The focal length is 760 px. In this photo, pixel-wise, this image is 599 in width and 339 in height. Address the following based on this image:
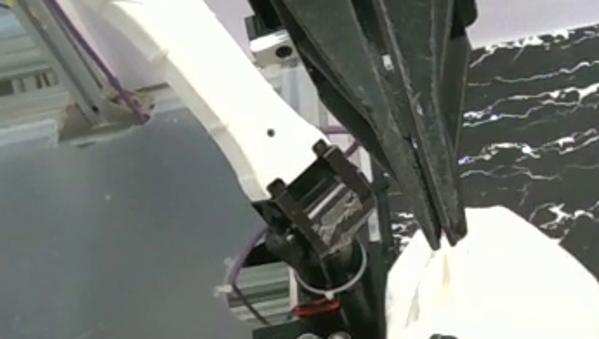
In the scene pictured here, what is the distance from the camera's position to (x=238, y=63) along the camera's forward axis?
1.843 ft

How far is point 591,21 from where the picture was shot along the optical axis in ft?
2.683

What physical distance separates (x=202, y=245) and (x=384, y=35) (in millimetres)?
571

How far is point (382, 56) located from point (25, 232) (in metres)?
0.704

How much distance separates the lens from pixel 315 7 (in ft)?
0.657

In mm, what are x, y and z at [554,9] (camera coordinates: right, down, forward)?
(284, -178, 830)

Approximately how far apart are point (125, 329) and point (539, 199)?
1.316 ft

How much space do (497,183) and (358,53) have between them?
532mm

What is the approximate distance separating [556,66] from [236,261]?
0.390m

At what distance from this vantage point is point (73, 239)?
2.647 ft

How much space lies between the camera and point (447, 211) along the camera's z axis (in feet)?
0.691

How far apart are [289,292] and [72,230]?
261 millimetres

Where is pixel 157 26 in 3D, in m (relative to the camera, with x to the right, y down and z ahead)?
(-0.092, -0.093, 0.540)

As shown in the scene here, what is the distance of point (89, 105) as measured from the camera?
90.1 centimetres

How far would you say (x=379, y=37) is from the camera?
0.672 ft

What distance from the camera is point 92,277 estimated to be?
76.7 centimetres

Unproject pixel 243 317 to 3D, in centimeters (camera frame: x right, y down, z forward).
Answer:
(-4.9, 13.4, 68.4)

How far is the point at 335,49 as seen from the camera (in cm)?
20.4
